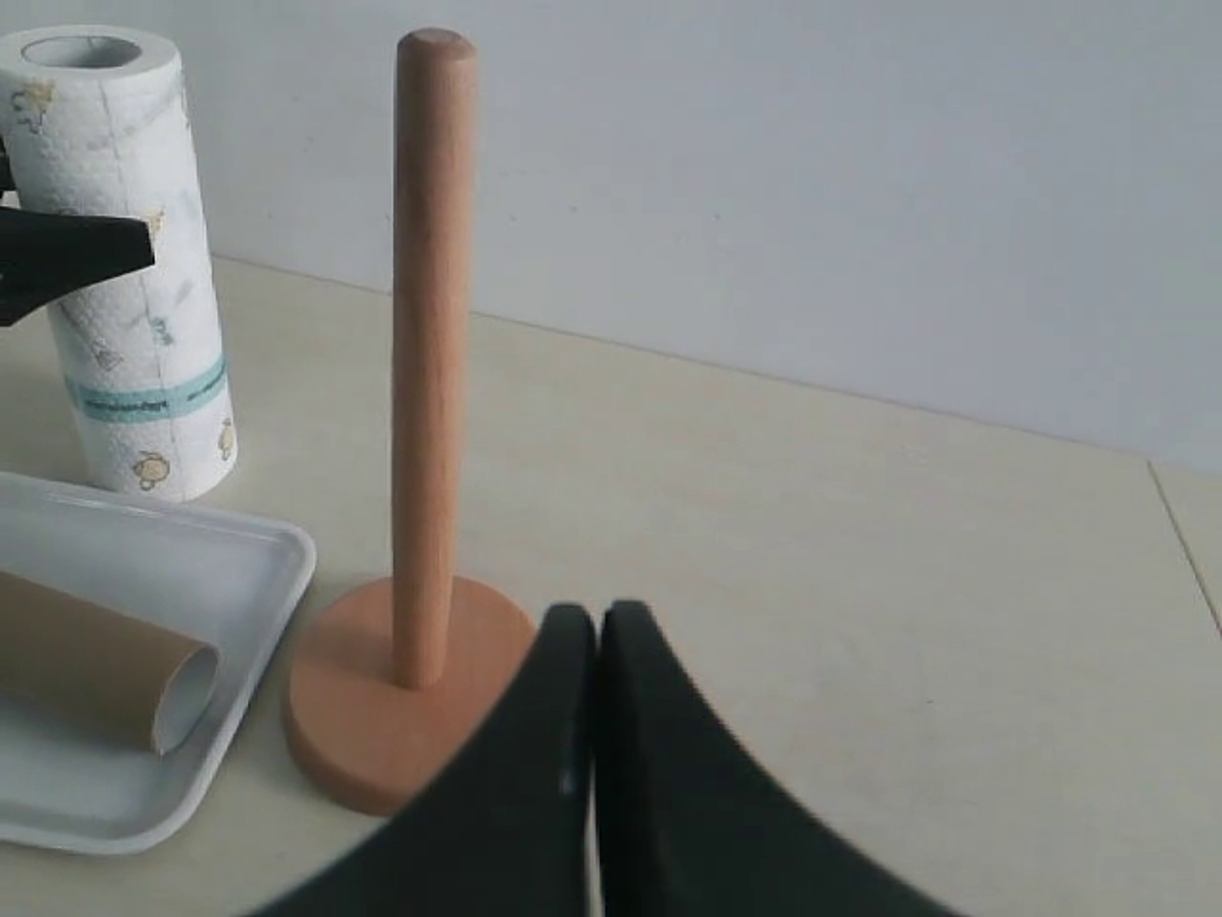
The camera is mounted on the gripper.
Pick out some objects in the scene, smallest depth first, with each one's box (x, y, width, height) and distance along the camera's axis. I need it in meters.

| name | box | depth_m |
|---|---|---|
| brown cardboard tube | [0, 571, 220, 184] | 0.407 |
| wooden paper towel holder | [284, 29, 251, 787] | 0.448 |
| white tray | [0, 472, 315, 382] | 0.510 |

